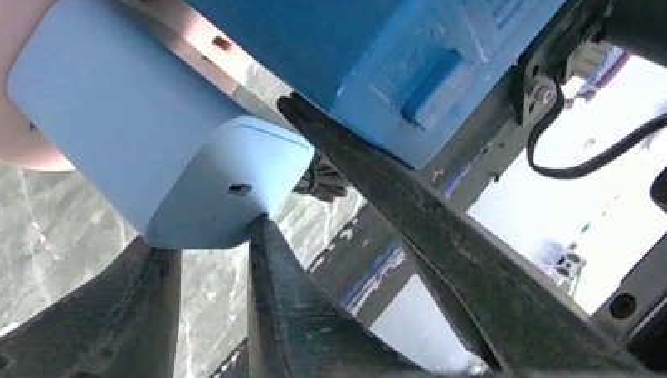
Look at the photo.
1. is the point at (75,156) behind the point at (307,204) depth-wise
No
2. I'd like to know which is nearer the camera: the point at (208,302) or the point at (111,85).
The point at (111,85)
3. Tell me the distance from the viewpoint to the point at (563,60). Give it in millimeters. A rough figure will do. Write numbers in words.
Four hundred fifty-one millimetres
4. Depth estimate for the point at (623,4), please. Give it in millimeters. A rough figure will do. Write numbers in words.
Four hundred forty millimetres
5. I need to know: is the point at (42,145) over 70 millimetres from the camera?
Yes
